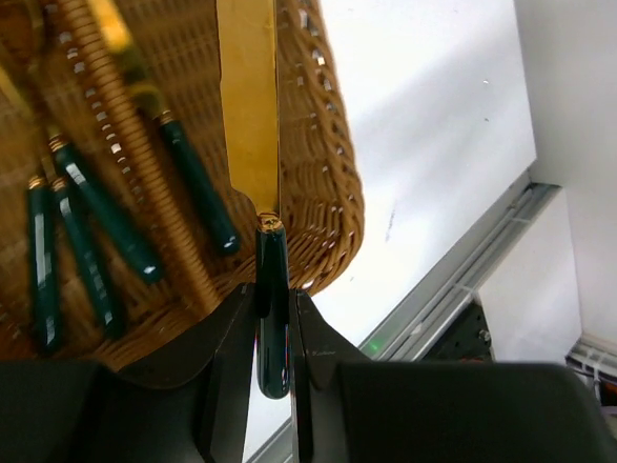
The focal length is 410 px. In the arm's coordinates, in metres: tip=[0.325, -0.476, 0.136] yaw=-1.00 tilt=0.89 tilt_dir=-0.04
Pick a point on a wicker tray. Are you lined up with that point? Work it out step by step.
Wicker tray: at (172, 25)
Where the gripper would land, going straight down: (269, 296)
Offset right in the picture ≈ 0.004 m
Offset up in the picture ≈ 0.117 m
Picture right, in the arm's axes = (cos(yaw), sin(yaw)) = (cos(-1.00), sin(-1.00)) = (0.540, -0.841)
Picture up, in the arm's axes = (-sin(yaw), cos(yaw)) = (0.841, 0.540)
Move = offset right × picture right + offset up × picture up = 0.004 × (0.540, -0.841) + 0.117 × (0.841, 0.540) = (0.101, 0.060) m
Target = tip + move = (0.325, -0.476) + (0.101, 0.060) = (0.426, -0.416) m
Distance to move = √(0.101² + 0.060²) = 0.117 m
Lined up (within 0.02 m)? 0.117 ≥ 0.02, so no
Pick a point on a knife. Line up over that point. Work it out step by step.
Knife: at (247, 35)
Where the gripper would land, going straight down: (269, 296)
Offset right in the picture ≈ -0.021 m
Offset up in the picture ≈ 0.079 m
Picture right, in the arm's axes = (cos(yaw), sin(yaw)) = (cos(-1.00), sin(-1.00)) = (0.540, -0.841)
Picture up, in the arm's axes = (-sin(yaw), cos(yaw)) = (0.841, 0.540)
Move = offset right × picture right + offset up × picture up = -0.021 × (0.540, -0.841) + 0.079 × (0.841, 0.540) = (0.055, 0.060) m
Target = tip + move = (0.325, -0.476) + (0.055, 0.060) = (0.380, -0.416) m
Distance to move = √(0.055² + 0.060²) = 0.081 m
Lined up already (within 0.02 m)? 0.081 ≥ 0.02, so no
